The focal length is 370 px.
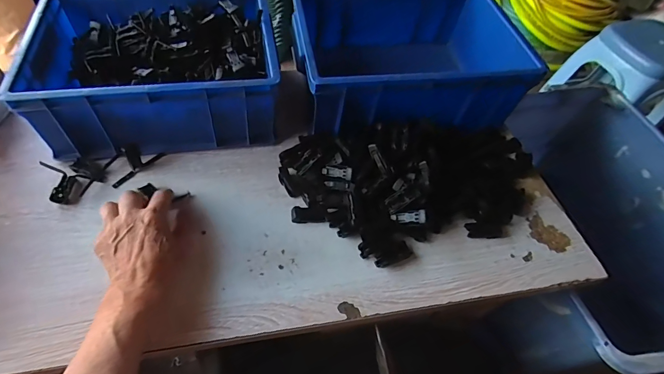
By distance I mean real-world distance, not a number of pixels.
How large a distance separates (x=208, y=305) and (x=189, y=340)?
43 millimetres

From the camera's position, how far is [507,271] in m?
0.501

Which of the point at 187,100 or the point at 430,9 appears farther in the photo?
the point at 430,9

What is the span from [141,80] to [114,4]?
0.508ft

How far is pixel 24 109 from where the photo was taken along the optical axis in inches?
16.56

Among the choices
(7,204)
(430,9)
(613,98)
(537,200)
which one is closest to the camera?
(7,204)

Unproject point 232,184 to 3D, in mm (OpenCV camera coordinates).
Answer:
(-146, -3, 522)

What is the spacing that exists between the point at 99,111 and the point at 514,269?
22.70 inches

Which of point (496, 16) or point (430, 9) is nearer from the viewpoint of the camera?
point (496, 16)

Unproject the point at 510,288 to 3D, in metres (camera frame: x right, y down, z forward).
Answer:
(0.221, 0.127, 0.488)

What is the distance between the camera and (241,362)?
1.841ft

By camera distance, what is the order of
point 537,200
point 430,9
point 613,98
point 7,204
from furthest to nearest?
point 613,98
point 430,9
point 537,200
point 7,204

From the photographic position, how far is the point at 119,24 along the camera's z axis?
55.0 centimetres

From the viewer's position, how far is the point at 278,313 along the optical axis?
0.432 m

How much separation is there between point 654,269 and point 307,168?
763 mm

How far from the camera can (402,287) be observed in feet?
1.539

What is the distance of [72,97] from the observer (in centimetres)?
42.4

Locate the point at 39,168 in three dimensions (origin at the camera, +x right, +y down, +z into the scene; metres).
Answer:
(-0.413, -0.026, 0.482)

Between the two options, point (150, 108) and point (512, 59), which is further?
point (512, 59)

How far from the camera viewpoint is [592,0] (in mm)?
1509

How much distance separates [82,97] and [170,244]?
0.214m

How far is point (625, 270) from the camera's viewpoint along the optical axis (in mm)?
862
